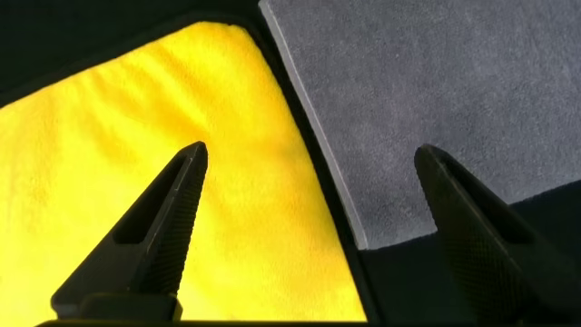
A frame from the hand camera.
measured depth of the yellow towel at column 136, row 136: 21.4 cm.
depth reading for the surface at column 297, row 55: 19.9 cm.
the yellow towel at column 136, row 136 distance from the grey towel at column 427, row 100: 20.7 cm.
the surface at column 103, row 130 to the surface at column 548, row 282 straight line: 25.0 cm.
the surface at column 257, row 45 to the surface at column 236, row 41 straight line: 1.5 cm.
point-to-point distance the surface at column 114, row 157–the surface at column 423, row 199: 22.6 cm.
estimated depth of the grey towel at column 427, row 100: 19.7 cm.
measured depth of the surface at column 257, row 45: 20.5 cm.
